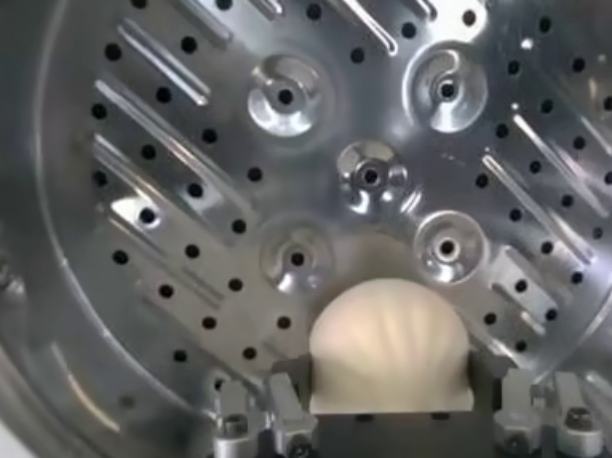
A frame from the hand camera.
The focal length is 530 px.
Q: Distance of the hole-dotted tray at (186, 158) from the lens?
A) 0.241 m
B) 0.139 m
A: A
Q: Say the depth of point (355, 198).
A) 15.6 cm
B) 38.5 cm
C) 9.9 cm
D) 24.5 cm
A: D
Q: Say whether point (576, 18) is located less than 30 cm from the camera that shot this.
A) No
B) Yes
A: B
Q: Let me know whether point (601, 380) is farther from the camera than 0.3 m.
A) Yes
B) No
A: B
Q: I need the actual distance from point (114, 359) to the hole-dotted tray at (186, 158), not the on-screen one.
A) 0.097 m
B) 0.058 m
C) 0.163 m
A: A
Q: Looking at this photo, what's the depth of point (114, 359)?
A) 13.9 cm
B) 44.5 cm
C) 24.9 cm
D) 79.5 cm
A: C
